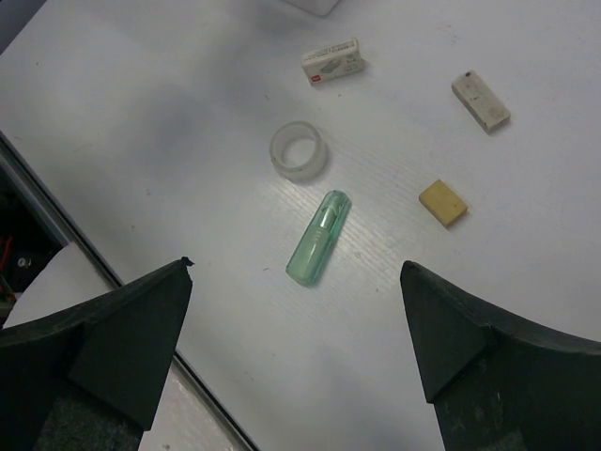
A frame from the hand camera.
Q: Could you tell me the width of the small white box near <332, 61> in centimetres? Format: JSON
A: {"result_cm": 3.0}
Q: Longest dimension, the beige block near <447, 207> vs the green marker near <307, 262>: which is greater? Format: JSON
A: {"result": "green marker"}
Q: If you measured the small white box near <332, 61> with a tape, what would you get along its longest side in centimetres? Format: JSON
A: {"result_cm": 5.2}
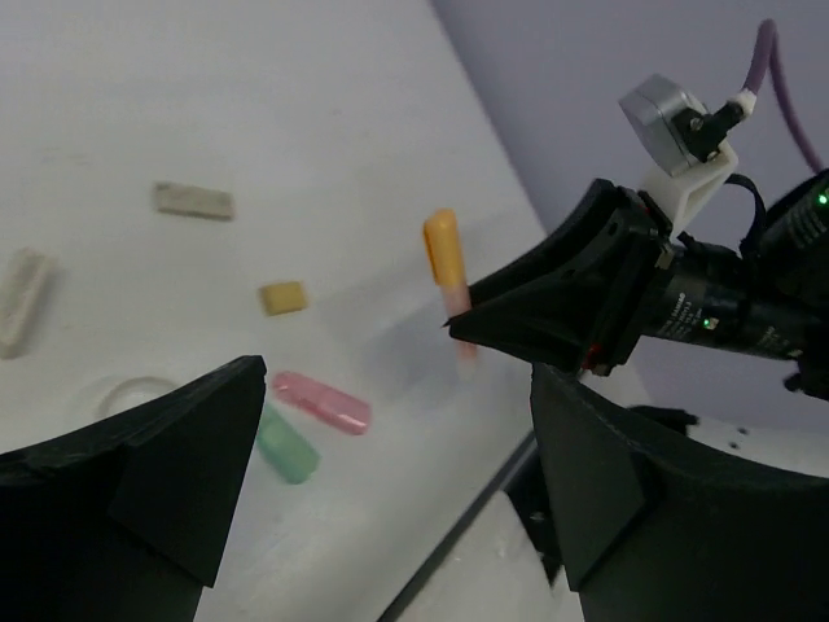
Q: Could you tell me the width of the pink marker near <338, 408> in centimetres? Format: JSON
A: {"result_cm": 2.4}
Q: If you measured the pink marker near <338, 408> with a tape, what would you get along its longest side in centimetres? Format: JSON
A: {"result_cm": 8.6}
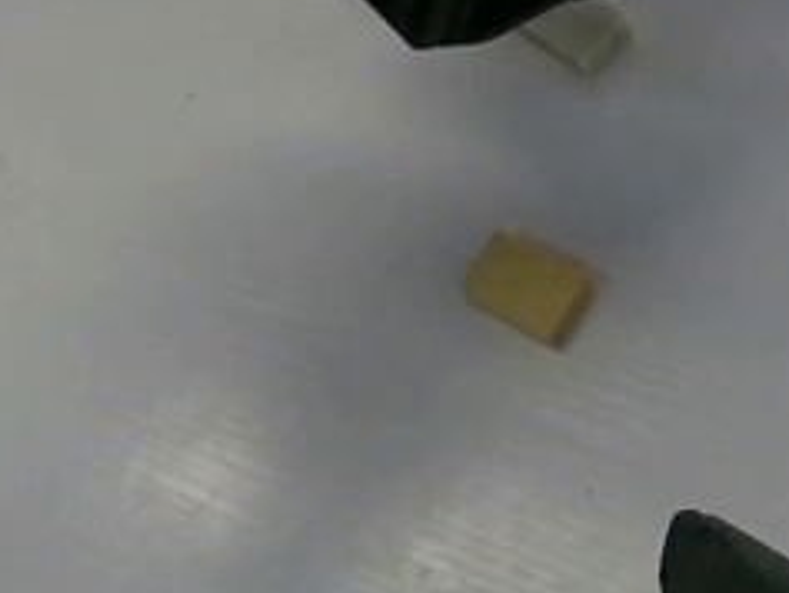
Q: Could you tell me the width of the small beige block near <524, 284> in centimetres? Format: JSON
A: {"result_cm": 3.4}
